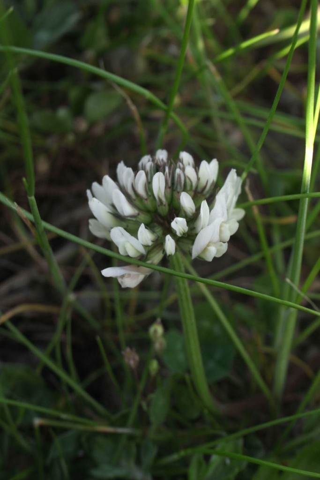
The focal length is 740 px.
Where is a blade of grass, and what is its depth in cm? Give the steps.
Position in the image: (235, 340)
Endpoints: (189, 264), (272, 406)
Size in pixels = √((272 − 189)² + (406 − 264)²) = 164 px
True size ≈ 2.8 cm
Depth = focal length × true size ÷ size in pixels = 740 × 2.8 ÷ 164 = 12.6 cm
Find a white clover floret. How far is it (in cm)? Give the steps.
Position in the image: (164, 212)
Endpoints: (89, 226), (238, 196)
Size in pixels = √((238 − 89)² + (226 − 196)²) = 152 px
True size ≈ 2.2 cm
Depth = focal length × true size ÷ size in pixels = 740 × 2.2 ÷ 152 = 10.7 cm
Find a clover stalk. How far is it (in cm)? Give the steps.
Position in the image: (191, 335)
Endpoints: (175, 253), (212, 413)
Size in pixels = √((212 − 175)² + (413 − 253)²) = 164 px
True size ≈ 2.6 cm
Depth = focal length × true size ÷ size in pixels = 740 × 2.6 ÷ 164 = 11.7 cm
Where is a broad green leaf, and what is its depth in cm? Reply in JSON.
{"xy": [160, 403], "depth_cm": 12.5}
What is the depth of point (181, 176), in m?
0.11
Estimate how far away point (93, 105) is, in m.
0.16
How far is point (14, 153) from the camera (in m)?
0.17
